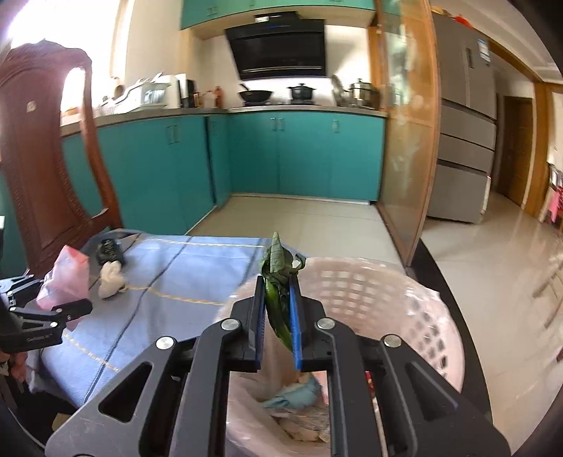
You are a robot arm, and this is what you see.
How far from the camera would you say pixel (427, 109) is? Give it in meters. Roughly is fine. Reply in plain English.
From where the picture was taken, pixel (427, 109) is about 0.7 meters away.

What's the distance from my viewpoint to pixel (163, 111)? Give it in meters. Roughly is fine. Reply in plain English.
The distance from the camera to pixel (163, 111) is 0.9 meters.

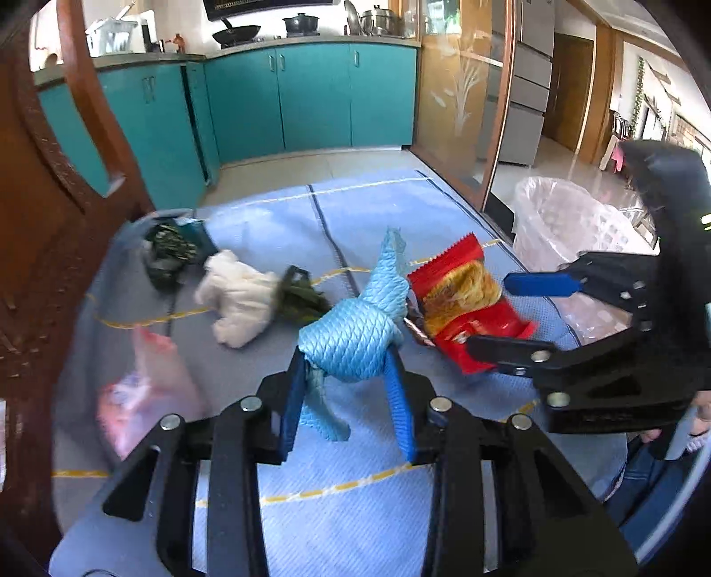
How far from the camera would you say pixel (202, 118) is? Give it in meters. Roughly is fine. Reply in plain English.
From where the picture was taken, pixel (202, 118) is about 1.1 meters away.

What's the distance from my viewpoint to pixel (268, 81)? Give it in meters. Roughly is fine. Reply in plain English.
The distance from the camera to pixel (268, 81) is 1.2 meters.

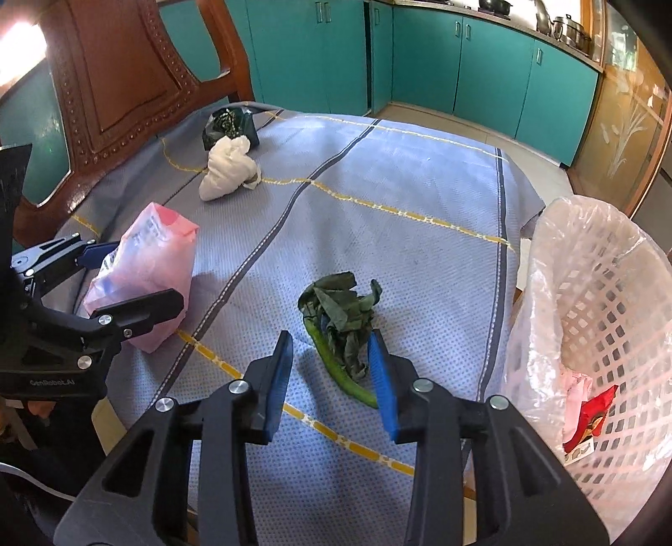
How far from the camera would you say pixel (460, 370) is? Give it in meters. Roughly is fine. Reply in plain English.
From where the picture was taken, pixel (460, 370) is about 0.1 meters away.

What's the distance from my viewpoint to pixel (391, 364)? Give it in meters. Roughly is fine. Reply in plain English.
The distance from the camera to pixel (391, 364) is 0.1 meters.

